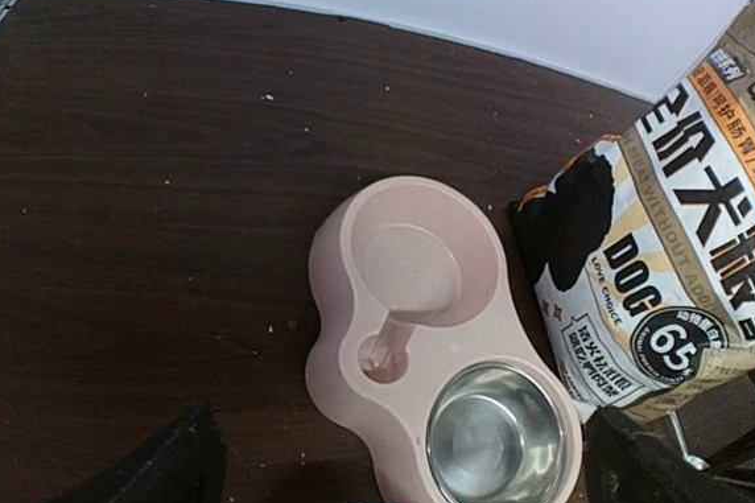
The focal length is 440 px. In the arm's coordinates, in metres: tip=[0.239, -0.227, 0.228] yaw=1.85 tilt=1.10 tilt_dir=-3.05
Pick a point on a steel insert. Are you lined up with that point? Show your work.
Steel insert: at (502, 453)
Where the gripper would land if it went straight down: (289, 467)
Offset right in the image ≈ 0.158 m
Offset up in the image ≈ 0.016 m
Image right, in the arm's axes = (cos(yaw), sin(yaw)) = (cos(1.85), sin(1.85)) = (-0.276, 0.961)
Image up, in the arm's axes = (-sin(yaw), cos(yaw)) = (-0.961, -0.276)
Move = offset right × image right + offset up × image up = 0.158 × (-0.276, 0.961) + 0.016 × (-0.961, -0.276) = (-0.059, 0.147) m
Goal = tip + move = (0.239, -0.227) + (-0.059, 0.147) = (0.180, -0.080) m
Length of the move = √((-0.059)² + 0.147²) = 0.158 m
Lined up (within 0.02 m)? 0.158 ≥ 0.02, so no
